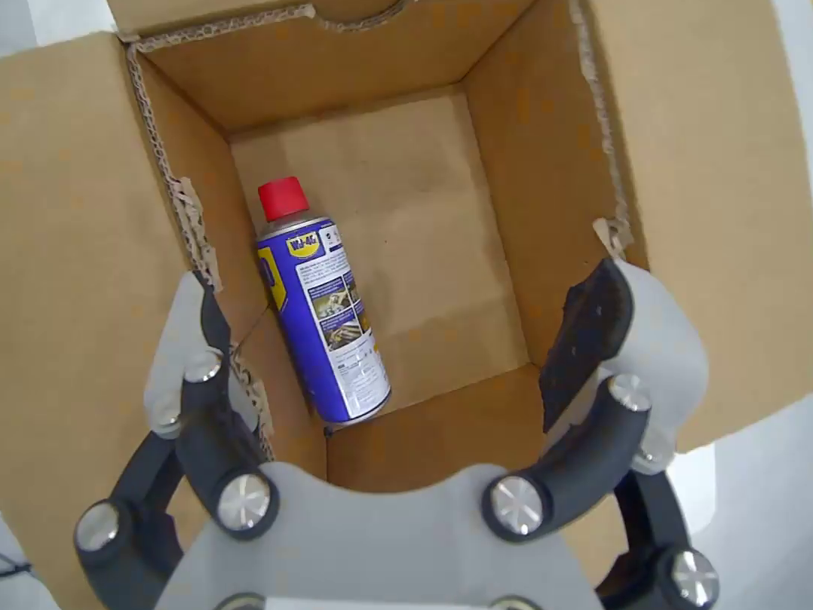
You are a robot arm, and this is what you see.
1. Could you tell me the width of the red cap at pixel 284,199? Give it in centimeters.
around 3.1 centimeters
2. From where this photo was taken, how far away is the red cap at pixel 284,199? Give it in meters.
around 0.269 meters
